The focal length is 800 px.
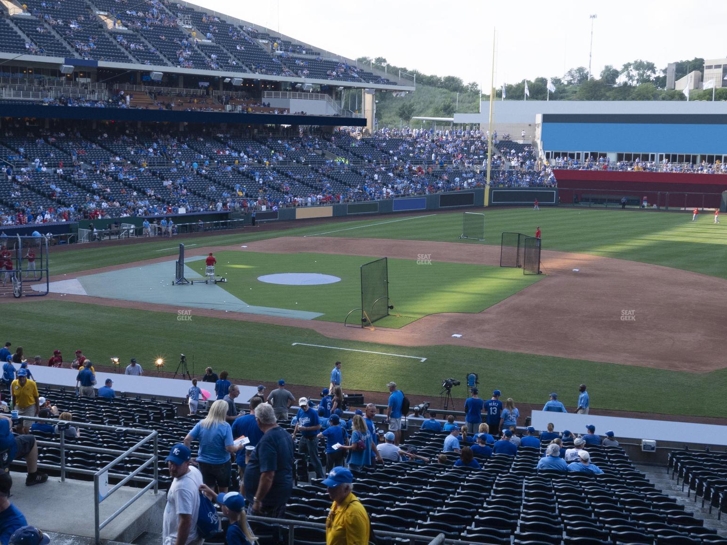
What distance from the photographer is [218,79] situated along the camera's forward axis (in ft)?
253

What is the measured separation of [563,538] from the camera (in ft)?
28.0

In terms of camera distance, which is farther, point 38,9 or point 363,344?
point 38,9

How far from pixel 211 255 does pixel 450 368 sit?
612 inches

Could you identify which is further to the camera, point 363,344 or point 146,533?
point 363,344

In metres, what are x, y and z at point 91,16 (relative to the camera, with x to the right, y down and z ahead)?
(-23.34, -22.00, 67.18)

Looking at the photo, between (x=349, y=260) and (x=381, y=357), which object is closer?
(x=381, y=357)

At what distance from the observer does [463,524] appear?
8577 millimetres

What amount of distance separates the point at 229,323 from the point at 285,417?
44.2 ft

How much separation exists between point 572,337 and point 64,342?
55.3 ft

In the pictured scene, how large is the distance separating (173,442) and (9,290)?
2503 centimetres

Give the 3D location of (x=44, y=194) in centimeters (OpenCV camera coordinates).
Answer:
(-2113, -521, 5178)

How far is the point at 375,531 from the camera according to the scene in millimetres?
7397

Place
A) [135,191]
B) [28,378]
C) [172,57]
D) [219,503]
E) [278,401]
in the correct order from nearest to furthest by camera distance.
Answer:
1. [219,503]
2. [28,378]
3. [278,401]
4. [135,191]
5. [172,57]

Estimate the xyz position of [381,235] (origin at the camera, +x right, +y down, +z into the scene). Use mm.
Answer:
(1150, -2502, 54594)

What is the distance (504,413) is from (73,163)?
48.4 meters

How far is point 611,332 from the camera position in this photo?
28568 mm

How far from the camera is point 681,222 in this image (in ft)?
215

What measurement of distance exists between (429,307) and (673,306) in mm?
9702

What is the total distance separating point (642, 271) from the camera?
4119 cm

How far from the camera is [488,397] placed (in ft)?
70.4

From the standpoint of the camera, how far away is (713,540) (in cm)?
922

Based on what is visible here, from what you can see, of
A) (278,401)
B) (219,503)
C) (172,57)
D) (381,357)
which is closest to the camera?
(219,503)
